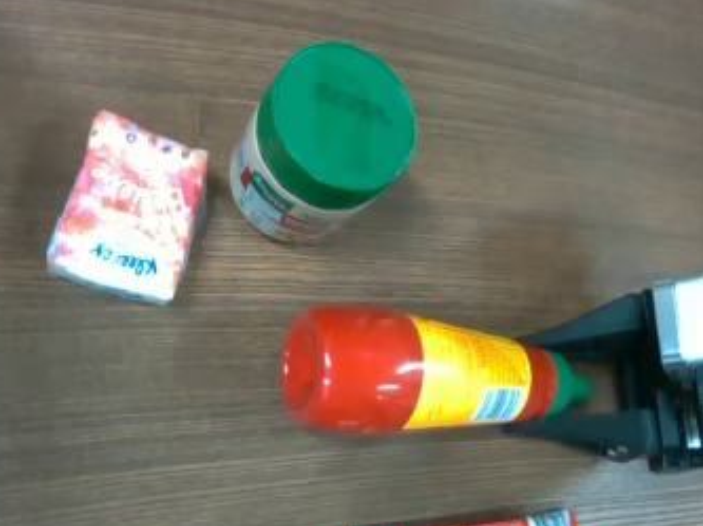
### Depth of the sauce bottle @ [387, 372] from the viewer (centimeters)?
Roughly 30.6 cm.

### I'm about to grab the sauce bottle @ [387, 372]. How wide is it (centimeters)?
roughly 5.0 cm

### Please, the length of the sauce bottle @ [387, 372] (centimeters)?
It comes to about 15.6 cm.

